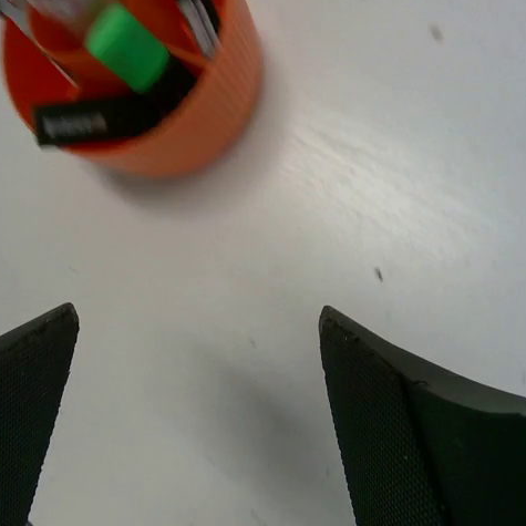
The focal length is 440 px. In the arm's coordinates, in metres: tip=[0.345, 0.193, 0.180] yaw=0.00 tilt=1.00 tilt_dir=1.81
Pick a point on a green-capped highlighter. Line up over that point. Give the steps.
Green-capped highlighter: pixel (120, 43)
Spot straight below the gripper: (287, 306)
Error right in the picture ≈ -0.053 m
Error up in the picture ≈ 0.125 m
Picture right, in the arm's axes = (cos(yaw), sin(yaw)) = (cos(0.00), sin(0.00)) = (1.000, 0.000)
Picture up, in the arm's axes = (-sin(yaw), cos(yaw)) = (0.000, 1.000)
Move = error right × picture right + error up × picture up = -0.053 × (1.000, 0.000) + 0.125 × (0.000, 1.000) = (-0.053, 0.125) m
Goal = tip + move = (0.345, 0.193) + (-0.053, 0.125) = (0.292, 0.318) m
Length of the move = √((-0.053)² + 0.125²) = 0.136 m
Already lined up (within 0.02 m)? 0.136 ≥ 0.02, so no
